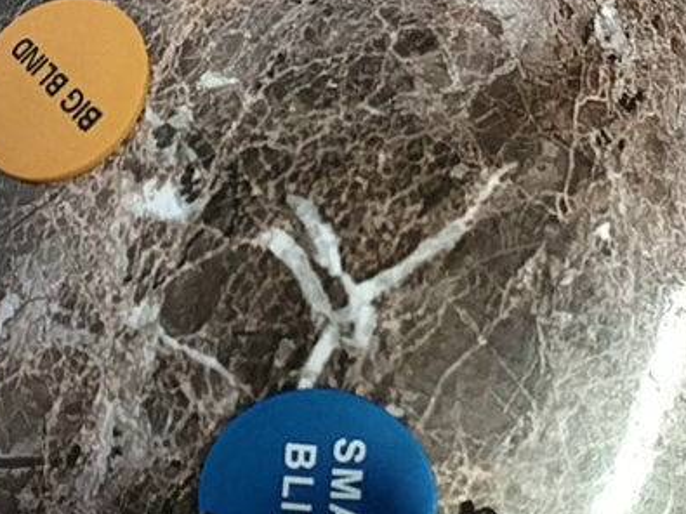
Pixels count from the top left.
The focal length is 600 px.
Query: Estimate the camera's range to the surface at (457, 115). Reply in plain English.
Result: 13.2 cm.
Query: From where this photo was taken, how far away is the surface at (509, 51)? Reply in plain English.
Result: Depth: 13.5 cm.
Query: Using depth, how far is the surface at (509, 51) from the surface at (160, 216)? Reply in plain English.
Result: Around 9.1 cm.
Query: The surface at (263, 323) is how far from the surface at (455, 165)? Reply in plain English.
Result: 5.4 cm or so.
